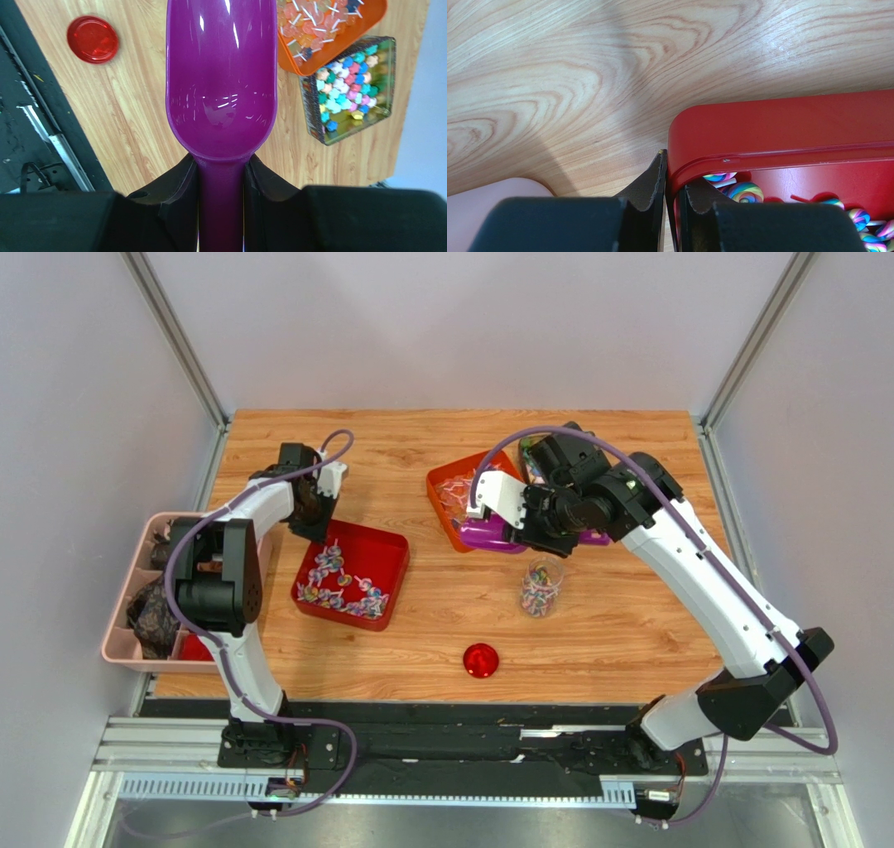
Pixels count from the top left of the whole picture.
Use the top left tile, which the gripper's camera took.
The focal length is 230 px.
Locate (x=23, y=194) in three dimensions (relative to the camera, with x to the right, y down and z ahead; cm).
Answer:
(-3.0, 1.1, 3.4)

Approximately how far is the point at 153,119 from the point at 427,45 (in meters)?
0.589

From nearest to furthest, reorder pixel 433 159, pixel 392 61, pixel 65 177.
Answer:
pixel 65 177, pixel 392 61, pixel 433 159

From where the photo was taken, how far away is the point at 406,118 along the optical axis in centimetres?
56.9

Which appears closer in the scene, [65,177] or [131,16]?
[131,16]

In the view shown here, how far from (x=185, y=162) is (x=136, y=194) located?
0.039 m

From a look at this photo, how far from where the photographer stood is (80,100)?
0.348 metres

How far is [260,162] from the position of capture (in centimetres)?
11.1

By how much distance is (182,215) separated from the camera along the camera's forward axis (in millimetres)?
71

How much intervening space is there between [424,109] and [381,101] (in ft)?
0.399

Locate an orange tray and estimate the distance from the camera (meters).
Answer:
(346, 37), 0.398 meters

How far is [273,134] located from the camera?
477 millimetres

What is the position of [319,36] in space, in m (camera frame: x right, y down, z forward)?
(0.178, -0.161, 0.405)

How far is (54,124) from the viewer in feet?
1.176

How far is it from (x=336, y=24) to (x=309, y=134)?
0.225 m

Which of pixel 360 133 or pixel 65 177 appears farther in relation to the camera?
pixel 360 133

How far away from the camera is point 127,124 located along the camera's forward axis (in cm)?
38.4

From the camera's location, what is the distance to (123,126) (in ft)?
1.258

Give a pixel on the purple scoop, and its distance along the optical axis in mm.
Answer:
(220, 68), 112 mm
